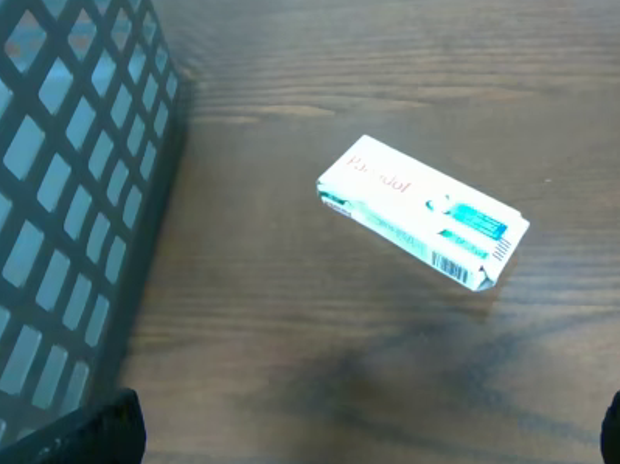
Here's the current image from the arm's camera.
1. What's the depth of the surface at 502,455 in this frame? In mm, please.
Around 247 mm.
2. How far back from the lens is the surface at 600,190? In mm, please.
It's roughly 317 mm from the lens.
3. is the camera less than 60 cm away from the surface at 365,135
yes
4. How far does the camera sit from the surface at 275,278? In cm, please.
The surface at 275,278 sits about 32.9 cm away.
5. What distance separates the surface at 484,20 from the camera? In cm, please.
About 42.9 cm from the camera.
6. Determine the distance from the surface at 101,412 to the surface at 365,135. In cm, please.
Best guess: 32.2 cm.
